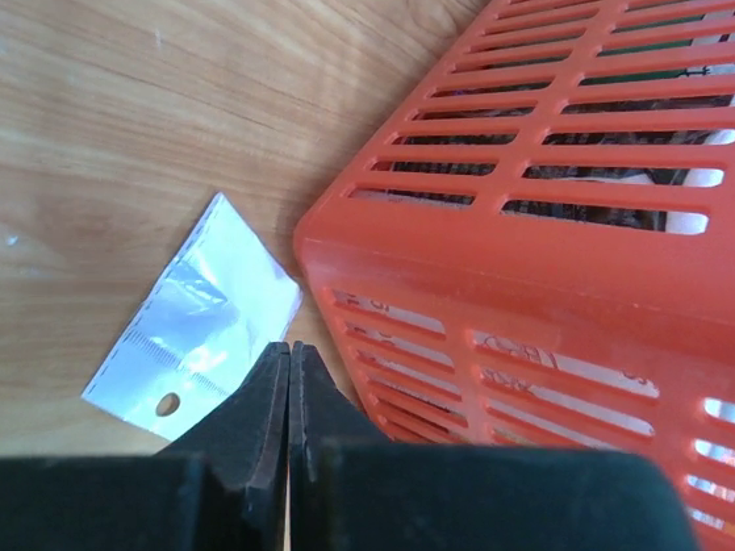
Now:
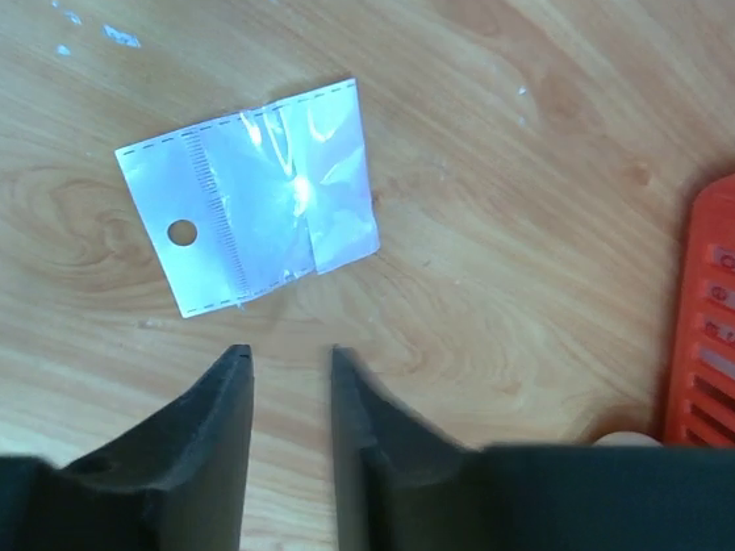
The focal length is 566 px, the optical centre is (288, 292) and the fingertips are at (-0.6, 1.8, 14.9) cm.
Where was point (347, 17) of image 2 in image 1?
out of view
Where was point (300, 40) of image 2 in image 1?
out of view
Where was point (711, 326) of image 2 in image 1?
[366, 353]
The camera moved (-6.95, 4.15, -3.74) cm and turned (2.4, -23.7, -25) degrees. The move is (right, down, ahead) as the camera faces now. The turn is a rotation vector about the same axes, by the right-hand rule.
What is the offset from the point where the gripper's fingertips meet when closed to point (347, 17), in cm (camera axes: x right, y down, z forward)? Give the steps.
In image 1: out of view, so can't triangulate
Depth by eye ≈ 14.5 cm
Right of the camera = (x − centre x) × depth ÷ focal length = (347 − 288) × 14.5 ÷ 566 = 1.5 cm
Down from the camera = (y − centre y) × depth ÷ focal length = (17 − 292) × 14.5 ÷ 566 = -7.0 cm
Offset = (right, down, depth) − fingertips = (1.5, -7.0, 14.5) − (-0.6, 1.8, 14.9) = (2.1, -8.8, -0.4) cm
Between the fingers? no
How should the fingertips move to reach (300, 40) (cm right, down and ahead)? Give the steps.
In image 1: out of view, so can't triangulate
Depth by eye ≈ 14.4 cm
Right of the camera = (x − centre x) × depth ÷ focal length = (300 − 288) × 14.4 ÷ 566 = 0.3 cm
Down from the camera = (y − centre y) × depth ÷ focal length = (40 − 292) × 14.4 ÷ 566 = -6.4 cm
Offset = (right, down, depth) − fingertips = (0.3, -6.4, 14.4) − (-0.6, 1.8, 14.9) = (0.9, -8.2, -0.5) cm
Between the fingers? no
